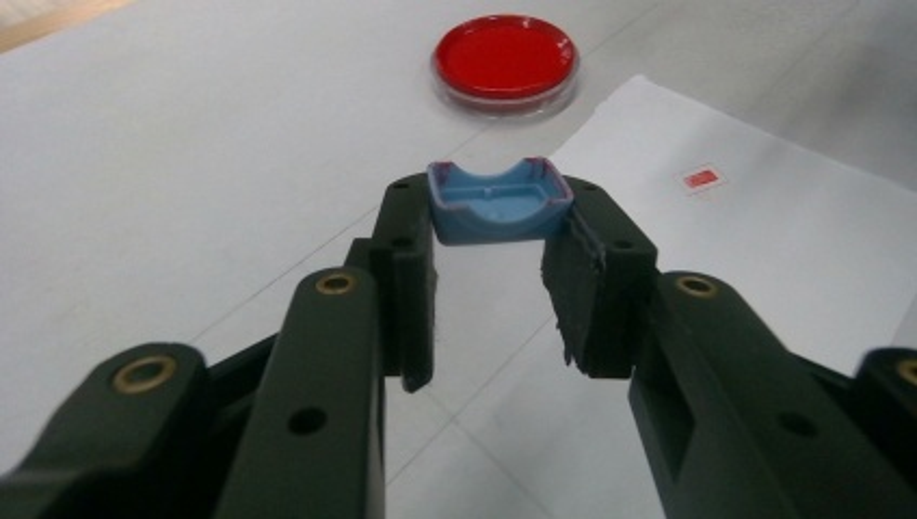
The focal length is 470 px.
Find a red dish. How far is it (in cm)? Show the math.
Location: (504, 59)
Edge pixels: (433, 63), (576, 63)
Size in pixels = 576 - 433 = 143 px
True size ≈ 7.5 cm
Depth = focal length × true size / size in pixels = 470 × 7.5 / 143 = 24.7 cm
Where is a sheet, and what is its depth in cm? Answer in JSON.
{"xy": [758, 236], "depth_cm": 19.2}
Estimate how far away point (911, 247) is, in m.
0.185
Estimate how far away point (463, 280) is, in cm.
18.7
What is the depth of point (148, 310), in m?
0.186
